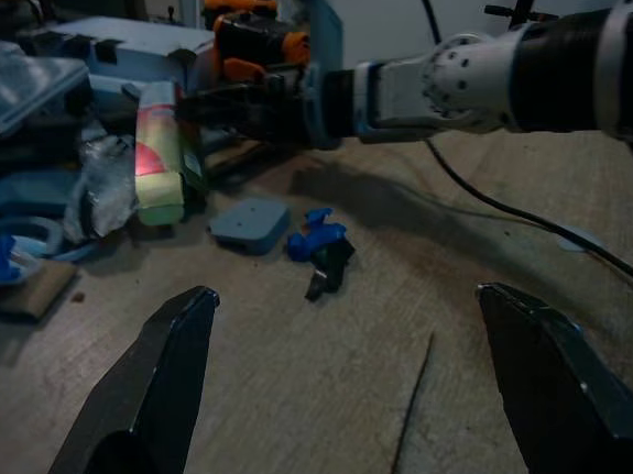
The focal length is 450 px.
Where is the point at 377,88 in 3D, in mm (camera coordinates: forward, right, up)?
(313, 42, 103)

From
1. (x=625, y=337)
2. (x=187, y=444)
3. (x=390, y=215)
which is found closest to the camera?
(x=187, y=444)

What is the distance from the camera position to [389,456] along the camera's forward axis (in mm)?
185

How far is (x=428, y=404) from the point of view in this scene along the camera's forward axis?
0.680 feet

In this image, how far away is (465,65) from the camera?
0.265m

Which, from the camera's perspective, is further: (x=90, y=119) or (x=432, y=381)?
(x=90, y=119)

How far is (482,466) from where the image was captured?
0.607 ft

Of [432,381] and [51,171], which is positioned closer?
[432,381]

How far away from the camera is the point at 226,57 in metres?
0.438

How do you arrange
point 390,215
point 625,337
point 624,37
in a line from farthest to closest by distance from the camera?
point 390,215 → point 625,337 → point 624,37

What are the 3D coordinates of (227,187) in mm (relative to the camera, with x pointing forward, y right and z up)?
(347, -69, 38)

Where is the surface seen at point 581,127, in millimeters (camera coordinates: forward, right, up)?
(237, 140, 58)

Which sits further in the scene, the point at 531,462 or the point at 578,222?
the point at 578,222

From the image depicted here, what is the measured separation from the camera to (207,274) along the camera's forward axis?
0.266m

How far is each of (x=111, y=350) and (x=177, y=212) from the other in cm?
10.4

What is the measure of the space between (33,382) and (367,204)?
24.0 cm

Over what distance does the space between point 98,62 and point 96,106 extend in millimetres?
55

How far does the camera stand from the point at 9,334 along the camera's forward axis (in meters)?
0.216

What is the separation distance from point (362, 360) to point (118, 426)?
17.1cm

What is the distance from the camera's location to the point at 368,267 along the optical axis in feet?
0.933

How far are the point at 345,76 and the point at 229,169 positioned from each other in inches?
4.64

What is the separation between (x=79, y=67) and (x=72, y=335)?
0.276 meters

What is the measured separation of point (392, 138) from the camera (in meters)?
0.322
